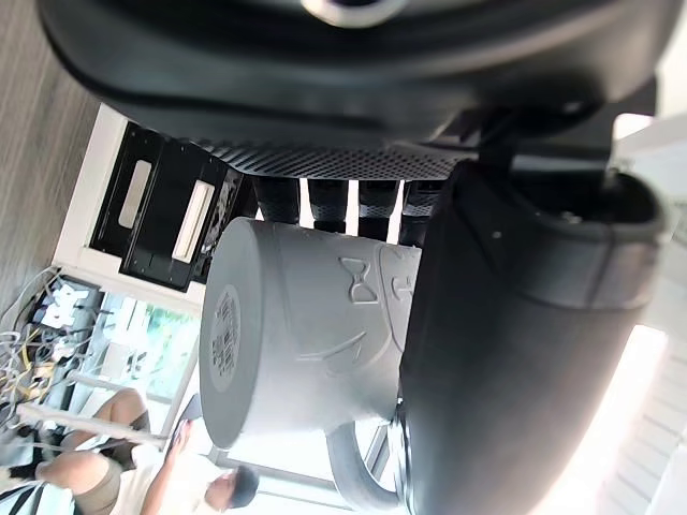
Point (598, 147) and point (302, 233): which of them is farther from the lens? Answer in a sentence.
Point (302, 233), it's more distant.
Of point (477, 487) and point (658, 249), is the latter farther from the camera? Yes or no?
no
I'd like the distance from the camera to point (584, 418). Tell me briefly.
Around 2.2 inches.
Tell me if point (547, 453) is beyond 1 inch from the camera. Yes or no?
yes
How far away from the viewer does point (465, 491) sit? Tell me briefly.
2.7 inches, roughly.
